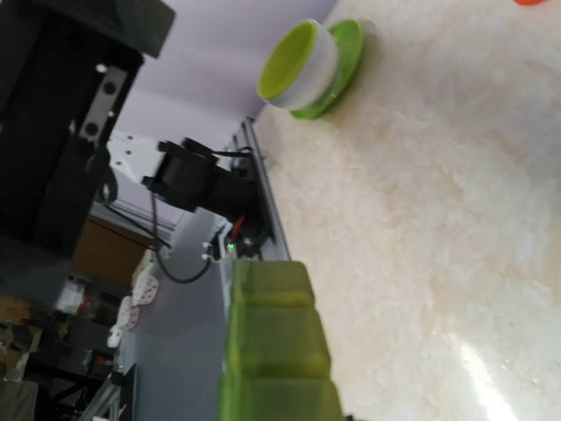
How far is the surface at (35, 167) from the surface at (171, 219) in centimetres? Just the number.
72.9
Next: depth of the surface at (111, 43) minus depth of the surface at (318, 338). Give it in centimetres. Just the number.
7.9
Distance from camera: which is greater, the surface at (35, 167) or the surface at (146, 230)?
surface at (146, 230)
How far is the surface at (517, 25) from me, looking through this camera in centimetres? Just the number.
33.0
Need depth of the surface at (171, 219) from the camera. Give it in centimetres. Just the number.
89.2
